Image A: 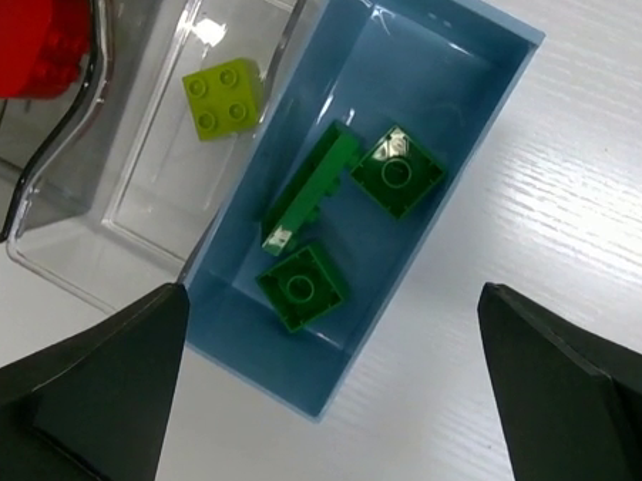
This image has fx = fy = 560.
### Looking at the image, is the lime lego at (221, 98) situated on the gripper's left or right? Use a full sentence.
Measured against the claw, the lime lego at (221, 98) lies left.

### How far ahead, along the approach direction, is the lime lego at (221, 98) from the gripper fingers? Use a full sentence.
The lime lego at (221, 98) lies ahead of the gripper tips, along the gripper axis, by 13.1 cm.

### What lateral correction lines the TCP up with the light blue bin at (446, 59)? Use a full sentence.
The left-right offset of the light blue bin at (446, 59) with respect to the end effector is 5.2 cm right.

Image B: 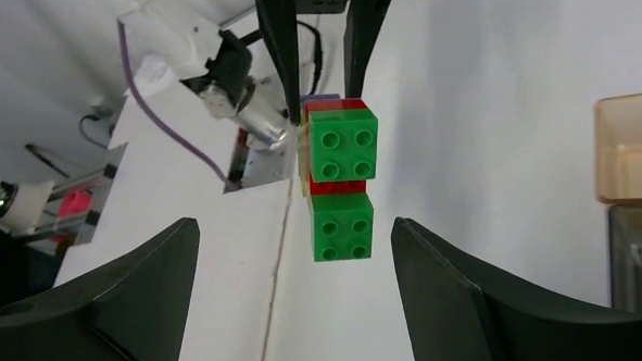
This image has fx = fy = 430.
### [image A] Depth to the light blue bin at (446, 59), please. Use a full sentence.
The light blue bin at (446, 59) appears at a camera distance of 25.9 cm.

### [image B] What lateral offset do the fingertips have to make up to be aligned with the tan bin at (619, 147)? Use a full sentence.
Measured sideways from the fingers, the position of the tan bin at (619, 147) is 25.9 cm right.

